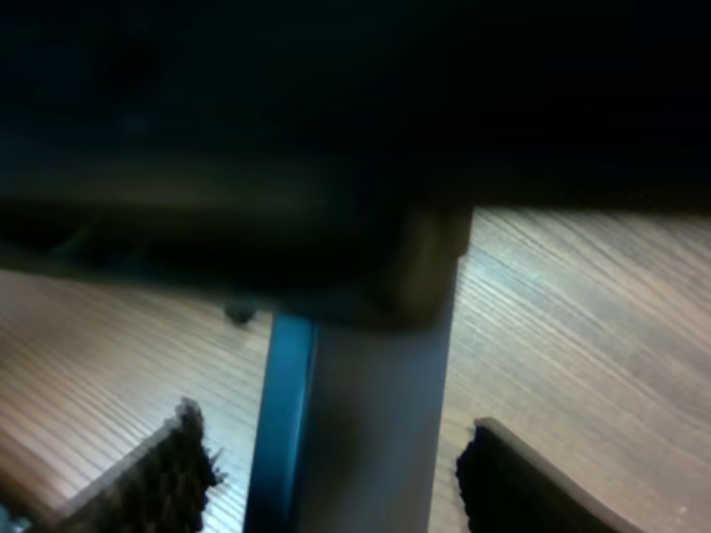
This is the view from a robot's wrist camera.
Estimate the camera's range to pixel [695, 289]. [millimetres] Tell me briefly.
Estimated at 295 mm.

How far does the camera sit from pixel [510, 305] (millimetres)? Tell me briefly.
Depth: 302 mm.

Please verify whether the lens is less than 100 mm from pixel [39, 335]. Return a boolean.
False

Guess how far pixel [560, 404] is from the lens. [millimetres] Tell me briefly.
296 mm, roughly.

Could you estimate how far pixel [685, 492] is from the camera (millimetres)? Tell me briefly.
About 288 mm from the camera.

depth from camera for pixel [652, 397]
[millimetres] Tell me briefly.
The camera is 293 mm from pixel [652, 397].

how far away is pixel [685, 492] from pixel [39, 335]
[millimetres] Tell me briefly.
It's about 421 mm.

